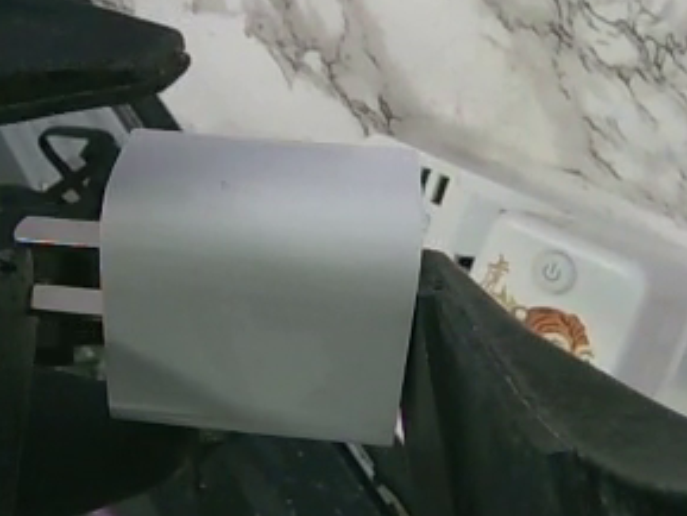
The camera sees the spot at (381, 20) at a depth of 17.6 in.
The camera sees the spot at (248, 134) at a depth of 19.7 in.
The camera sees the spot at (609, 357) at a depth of 11.4 in.
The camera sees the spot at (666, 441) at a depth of 3.1 in.
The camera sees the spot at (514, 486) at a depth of 3.4 in.
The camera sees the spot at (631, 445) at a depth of 3.0 in.
